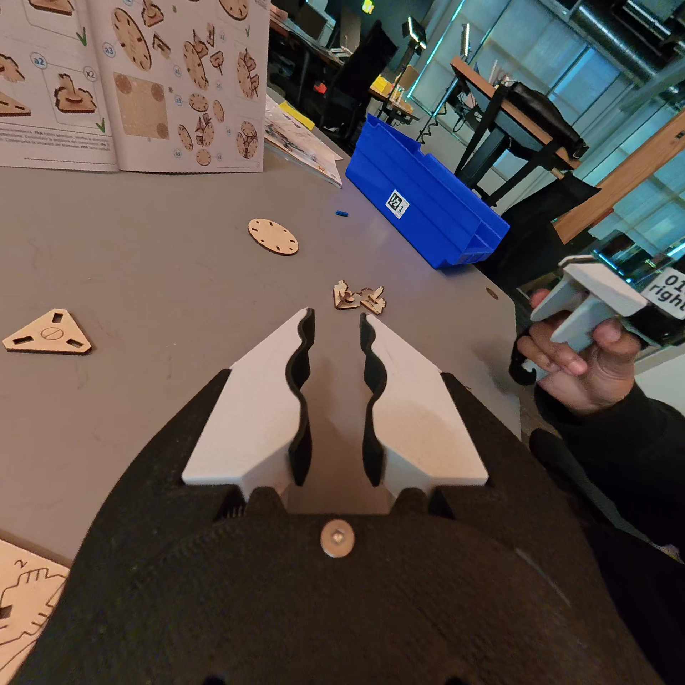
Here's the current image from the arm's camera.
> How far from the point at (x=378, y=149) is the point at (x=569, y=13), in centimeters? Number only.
655.1
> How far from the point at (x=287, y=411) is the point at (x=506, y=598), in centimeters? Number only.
5.7
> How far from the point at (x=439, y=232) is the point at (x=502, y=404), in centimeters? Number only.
28.9
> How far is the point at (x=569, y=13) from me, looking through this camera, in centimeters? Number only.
413.5
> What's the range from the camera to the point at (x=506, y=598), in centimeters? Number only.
4.3
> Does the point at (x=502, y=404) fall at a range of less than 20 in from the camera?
Yes.
